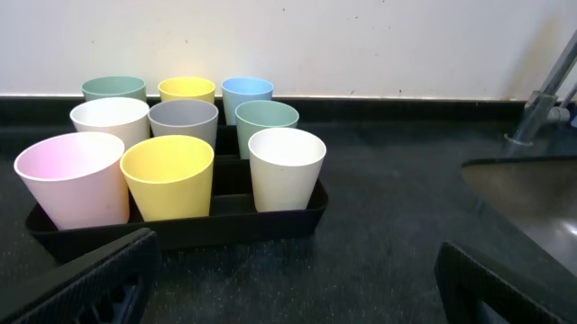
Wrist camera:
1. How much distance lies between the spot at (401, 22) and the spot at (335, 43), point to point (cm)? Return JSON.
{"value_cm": 12}
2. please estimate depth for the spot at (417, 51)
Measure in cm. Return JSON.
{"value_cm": 52}
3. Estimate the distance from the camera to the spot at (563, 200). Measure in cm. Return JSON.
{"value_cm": 42}
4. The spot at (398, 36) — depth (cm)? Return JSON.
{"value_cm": 49}
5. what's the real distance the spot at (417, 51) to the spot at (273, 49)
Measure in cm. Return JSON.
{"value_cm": 26}
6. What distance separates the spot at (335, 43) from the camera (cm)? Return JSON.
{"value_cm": 47}
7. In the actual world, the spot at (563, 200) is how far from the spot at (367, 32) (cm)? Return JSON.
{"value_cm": 38}
